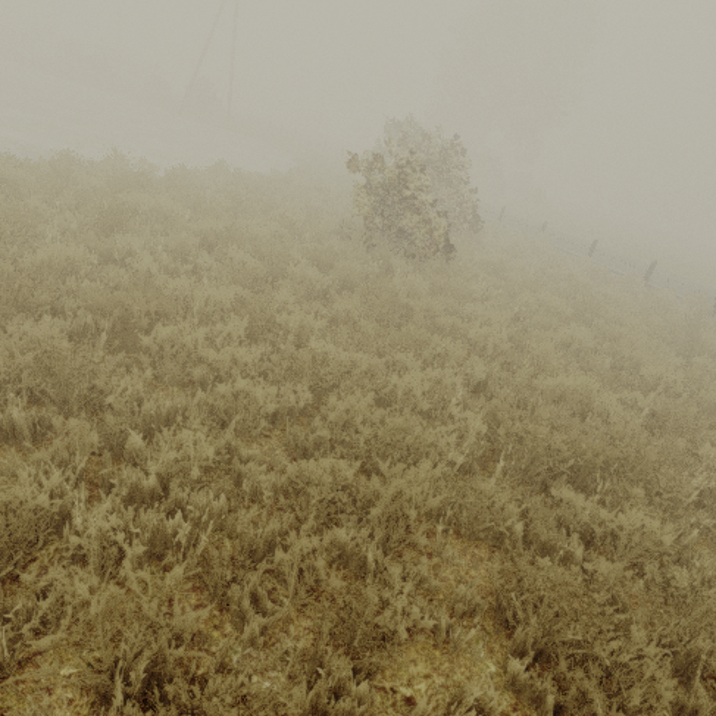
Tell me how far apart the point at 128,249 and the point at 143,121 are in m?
26.4

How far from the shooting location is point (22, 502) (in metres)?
2.84

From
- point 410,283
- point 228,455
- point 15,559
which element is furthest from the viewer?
point 410,283

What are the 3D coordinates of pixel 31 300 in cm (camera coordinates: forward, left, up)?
(516, 347, 63)

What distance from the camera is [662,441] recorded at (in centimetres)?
560

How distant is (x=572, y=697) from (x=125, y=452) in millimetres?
3457

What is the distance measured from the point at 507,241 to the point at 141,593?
17.8 metres

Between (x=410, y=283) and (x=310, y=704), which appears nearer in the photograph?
(x=310, y=704)

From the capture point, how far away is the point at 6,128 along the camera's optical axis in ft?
51.9

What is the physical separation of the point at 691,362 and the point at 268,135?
3359cm

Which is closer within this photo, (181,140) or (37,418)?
(37,418)

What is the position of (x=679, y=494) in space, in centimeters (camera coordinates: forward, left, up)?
(456, -318, -134)

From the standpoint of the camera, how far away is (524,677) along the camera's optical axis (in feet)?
9.69

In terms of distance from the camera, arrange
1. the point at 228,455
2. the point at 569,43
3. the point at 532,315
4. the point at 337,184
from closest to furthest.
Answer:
1. the point at 228,455
2. the point at 532,315
3. the point at 337,184
4. the point at 569,43

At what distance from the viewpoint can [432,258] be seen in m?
10.8

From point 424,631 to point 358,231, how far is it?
32.6 ft

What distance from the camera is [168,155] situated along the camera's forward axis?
1940cm

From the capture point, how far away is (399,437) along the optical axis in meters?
4.27

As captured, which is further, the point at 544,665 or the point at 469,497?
the point at 469,497

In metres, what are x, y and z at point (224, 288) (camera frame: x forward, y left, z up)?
(6.23, 1.74, 0.92)

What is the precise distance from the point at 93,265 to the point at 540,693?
21.5ft

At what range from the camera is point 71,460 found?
11.4ft
